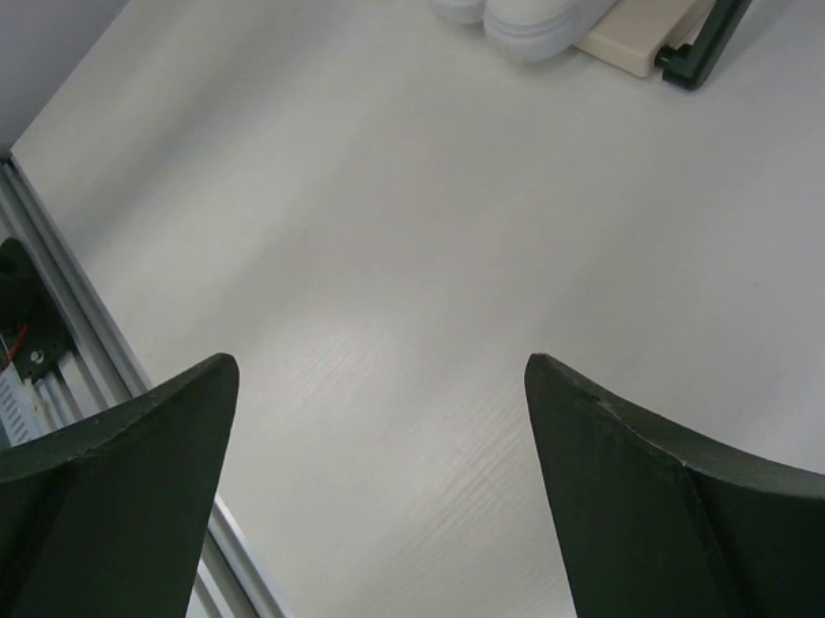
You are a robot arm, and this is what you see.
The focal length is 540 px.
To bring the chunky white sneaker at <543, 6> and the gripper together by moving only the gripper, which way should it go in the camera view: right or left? right
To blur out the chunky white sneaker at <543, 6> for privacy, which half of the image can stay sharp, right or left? left
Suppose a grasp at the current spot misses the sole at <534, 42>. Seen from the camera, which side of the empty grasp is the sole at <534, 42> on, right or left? right
